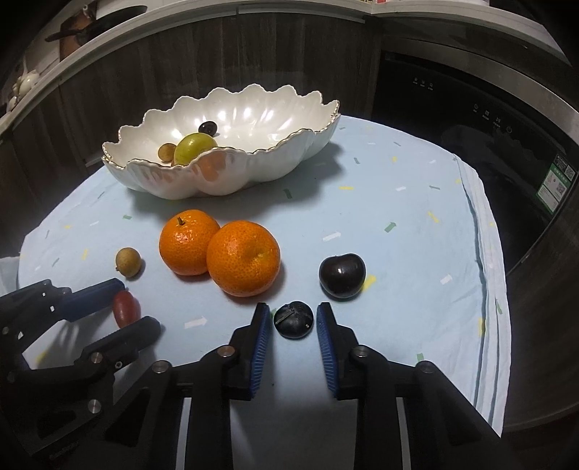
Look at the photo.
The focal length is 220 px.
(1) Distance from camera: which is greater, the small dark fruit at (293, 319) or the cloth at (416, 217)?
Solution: the cloth
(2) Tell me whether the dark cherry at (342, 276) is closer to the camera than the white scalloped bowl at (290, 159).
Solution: yes
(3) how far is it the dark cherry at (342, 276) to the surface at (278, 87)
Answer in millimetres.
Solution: 615 mm
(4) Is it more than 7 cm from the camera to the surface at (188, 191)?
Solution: yes
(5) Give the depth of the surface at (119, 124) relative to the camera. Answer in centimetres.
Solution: 43.9 cm
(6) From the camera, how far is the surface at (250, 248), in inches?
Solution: 4.6 in
